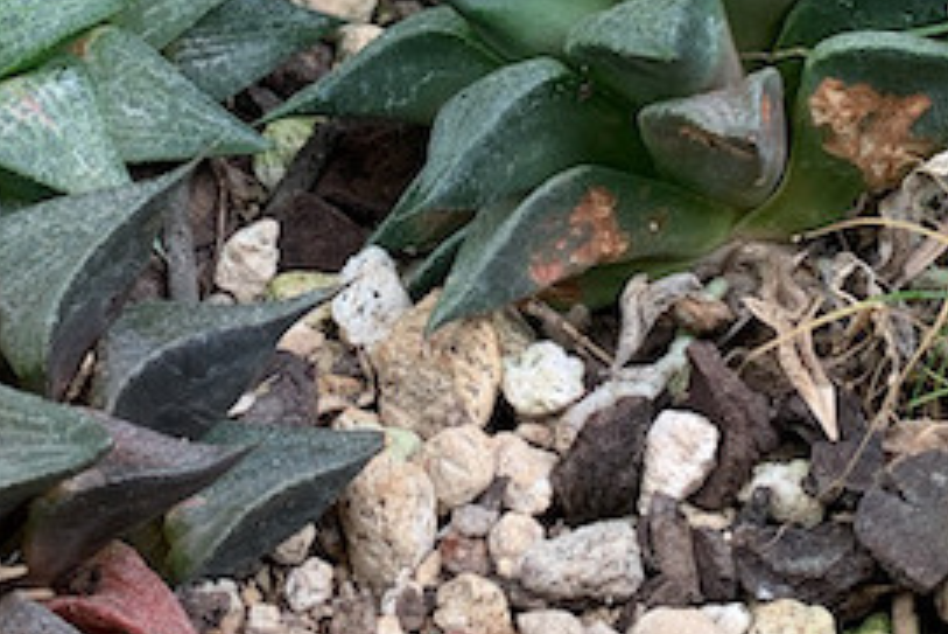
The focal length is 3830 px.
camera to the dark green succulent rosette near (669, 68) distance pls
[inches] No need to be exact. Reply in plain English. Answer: I'd estimate 21 inches.
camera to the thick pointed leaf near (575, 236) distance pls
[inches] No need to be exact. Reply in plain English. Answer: I'd estimate 22 inches.
